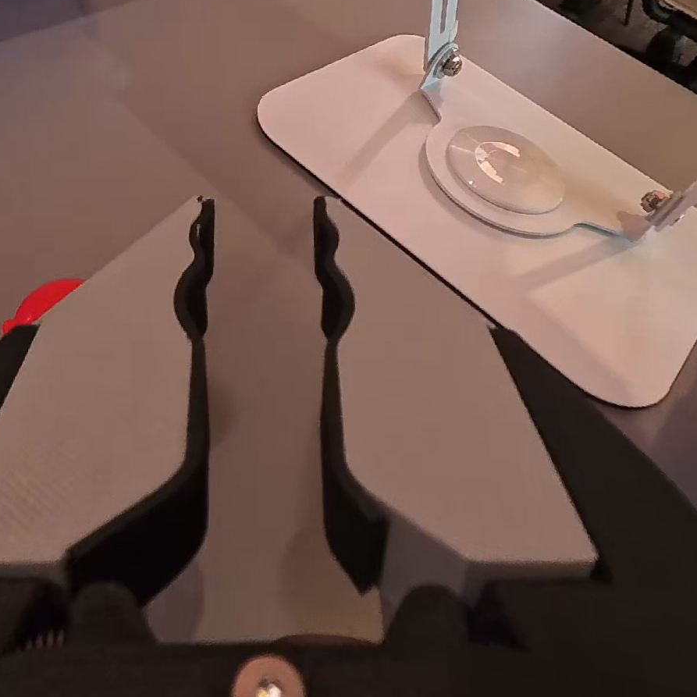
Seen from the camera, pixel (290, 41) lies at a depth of 0.348 m.
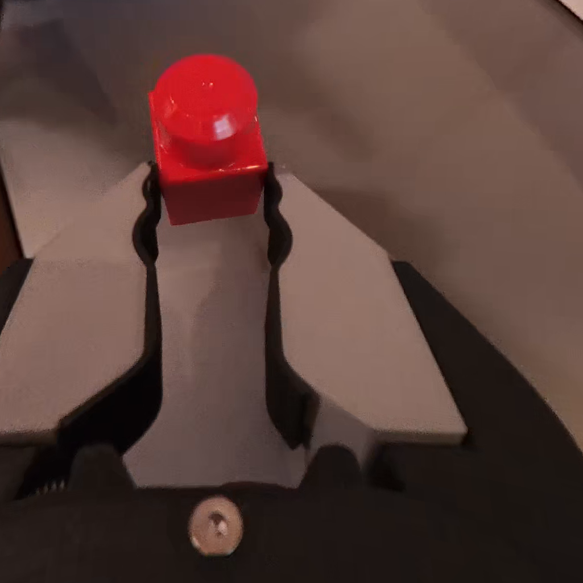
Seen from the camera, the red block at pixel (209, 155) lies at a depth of 0.114 m.
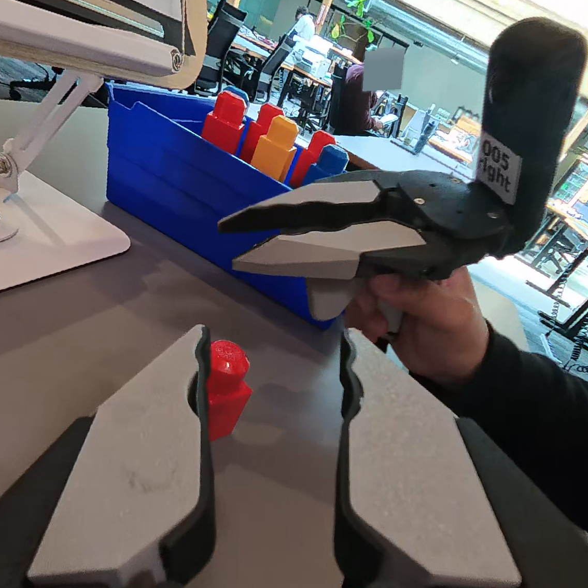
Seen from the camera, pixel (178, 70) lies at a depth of 0.319 m.
